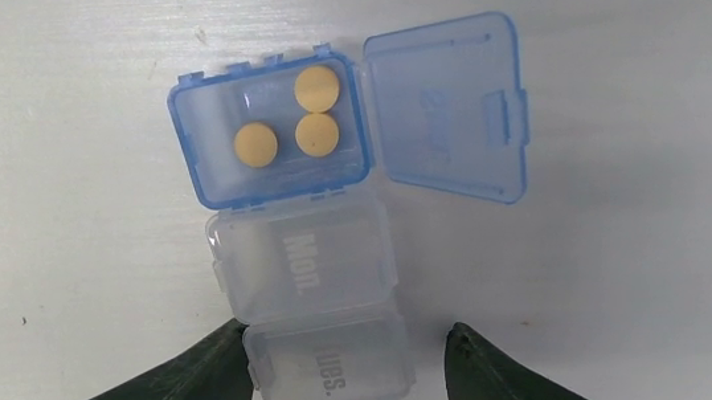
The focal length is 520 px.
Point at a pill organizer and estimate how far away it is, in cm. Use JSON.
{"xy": [430, 106], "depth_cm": 12.2}
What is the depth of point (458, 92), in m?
0.122
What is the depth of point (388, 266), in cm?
12.3
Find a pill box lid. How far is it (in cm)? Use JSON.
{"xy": [451, 126], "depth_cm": 12.4}
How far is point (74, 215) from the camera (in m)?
0.137
